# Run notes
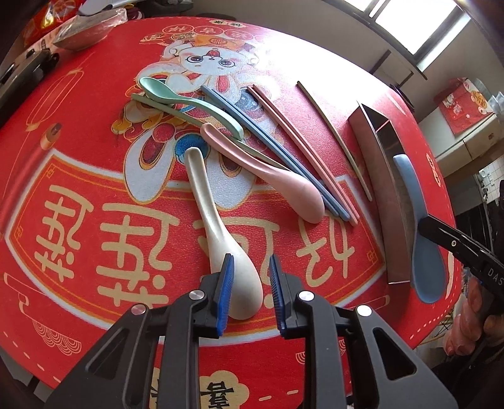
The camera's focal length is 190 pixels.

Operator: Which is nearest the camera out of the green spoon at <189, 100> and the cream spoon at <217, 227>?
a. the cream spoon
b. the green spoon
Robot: a.
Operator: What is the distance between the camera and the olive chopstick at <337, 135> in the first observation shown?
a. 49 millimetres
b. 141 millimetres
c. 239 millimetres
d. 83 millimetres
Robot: c.
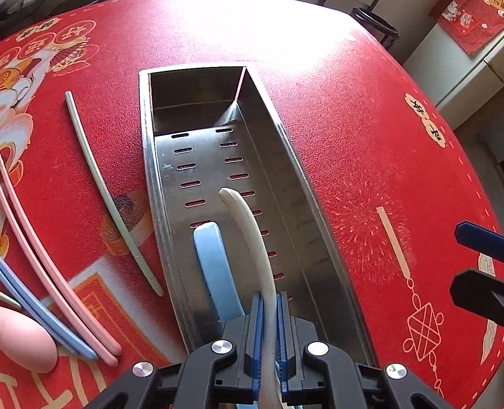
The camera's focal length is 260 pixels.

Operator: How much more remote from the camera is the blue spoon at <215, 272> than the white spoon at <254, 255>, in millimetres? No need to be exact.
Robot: 20 millimetres
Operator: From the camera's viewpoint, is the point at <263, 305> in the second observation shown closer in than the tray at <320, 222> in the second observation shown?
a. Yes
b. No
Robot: a.
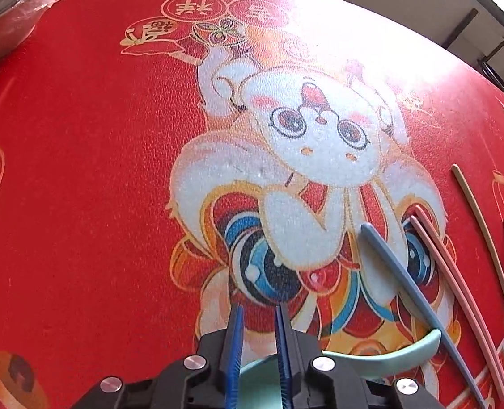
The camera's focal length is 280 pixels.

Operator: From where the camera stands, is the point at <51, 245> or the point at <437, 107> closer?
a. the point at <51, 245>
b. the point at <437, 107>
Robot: a.
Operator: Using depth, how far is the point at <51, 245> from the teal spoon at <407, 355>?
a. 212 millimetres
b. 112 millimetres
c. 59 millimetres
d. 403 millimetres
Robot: a.
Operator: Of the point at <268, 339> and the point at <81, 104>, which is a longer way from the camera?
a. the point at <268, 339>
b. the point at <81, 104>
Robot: b.
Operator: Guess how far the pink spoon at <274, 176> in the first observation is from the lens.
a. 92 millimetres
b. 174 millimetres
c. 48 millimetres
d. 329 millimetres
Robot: b.
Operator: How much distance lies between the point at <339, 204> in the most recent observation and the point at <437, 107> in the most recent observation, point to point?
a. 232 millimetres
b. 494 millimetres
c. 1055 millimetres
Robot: a.
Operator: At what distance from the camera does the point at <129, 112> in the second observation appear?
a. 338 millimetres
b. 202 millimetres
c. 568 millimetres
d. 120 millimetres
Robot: b.
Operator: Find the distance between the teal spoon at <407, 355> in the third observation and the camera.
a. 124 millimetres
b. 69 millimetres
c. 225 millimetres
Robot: a.
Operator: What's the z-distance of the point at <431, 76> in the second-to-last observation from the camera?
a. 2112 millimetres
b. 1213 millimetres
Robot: b.
